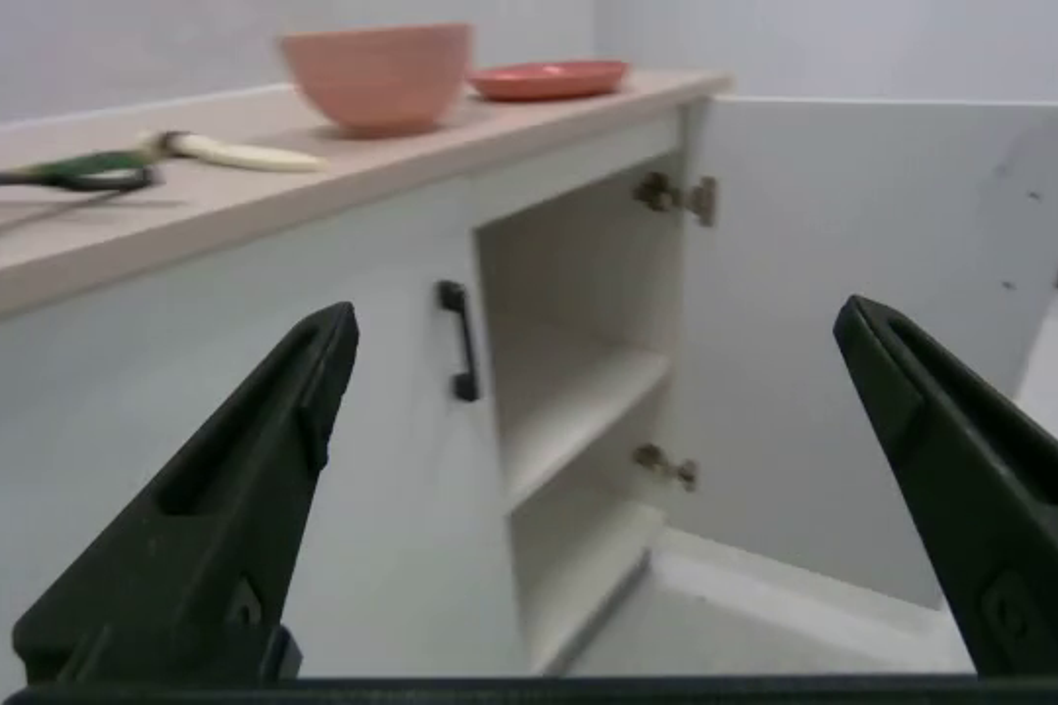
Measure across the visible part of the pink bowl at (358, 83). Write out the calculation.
Real size ≈ 12.5 cm
Edge pixels: (301, 88), (463, 76)
Apparent size = √((463 − 301)² + (88 − 76)²) = 162 px
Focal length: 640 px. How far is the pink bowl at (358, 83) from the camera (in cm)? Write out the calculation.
Distance from the camera = focal length × real size ÷ apparent size = 640 × 12.5 ÷ 162 = 49.4 cm
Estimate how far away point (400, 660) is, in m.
0.574
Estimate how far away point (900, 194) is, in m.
0.687
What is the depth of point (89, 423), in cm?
33.0
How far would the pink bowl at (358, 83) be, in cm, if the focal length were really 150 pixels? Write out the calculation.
Distance from the camera = focal length × real size ÷ apparent size = 150 × 12.5 ÷ 162 = 11.6 cm
